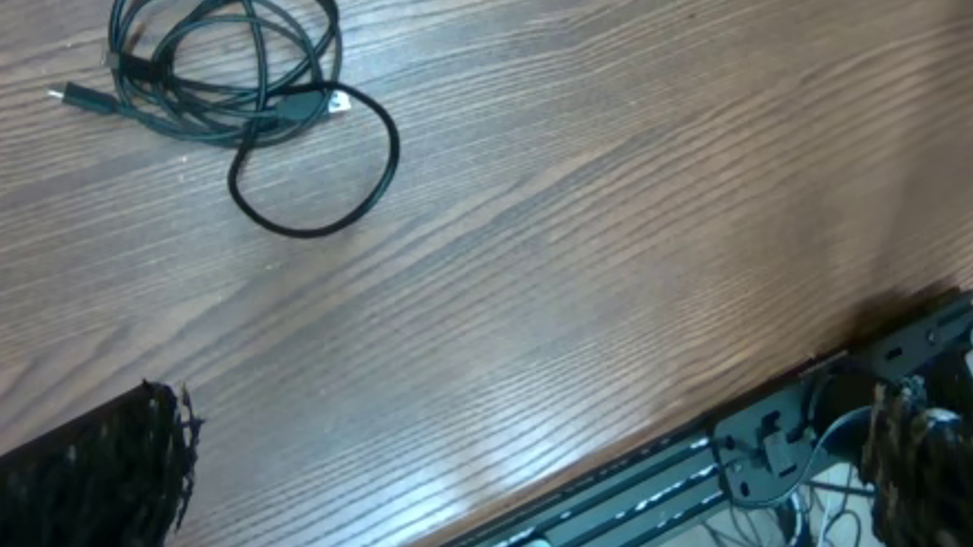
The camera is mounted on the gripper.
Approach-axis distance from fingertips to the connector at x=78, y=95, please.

30.4 cm or so.

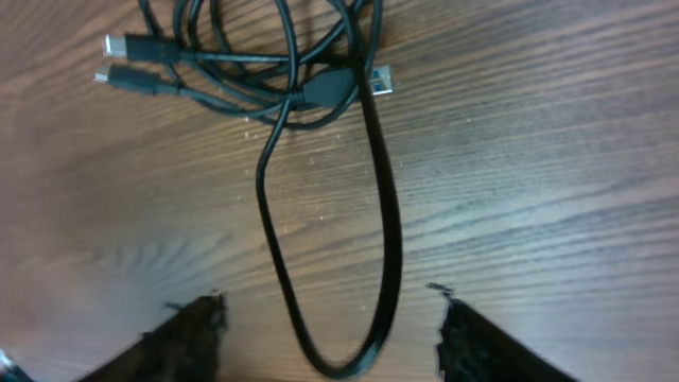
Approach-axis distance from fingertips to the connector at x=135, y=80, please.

11.1 cm or so.

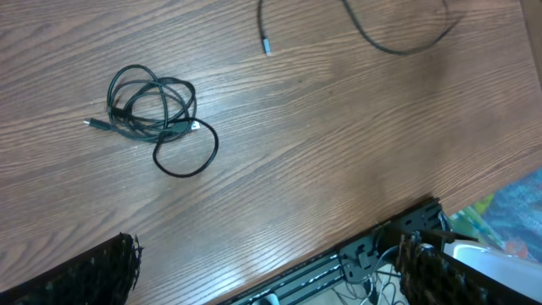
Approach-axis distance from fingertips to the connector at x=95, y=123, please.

30.4 cm or so.

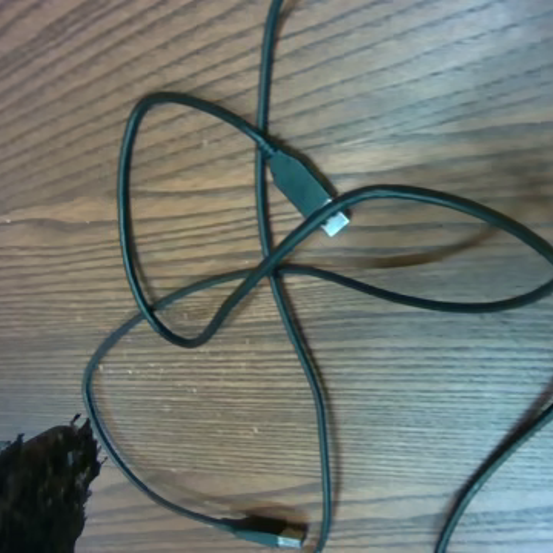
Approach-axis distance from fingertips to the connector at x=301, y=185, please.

13.1 cm or so.

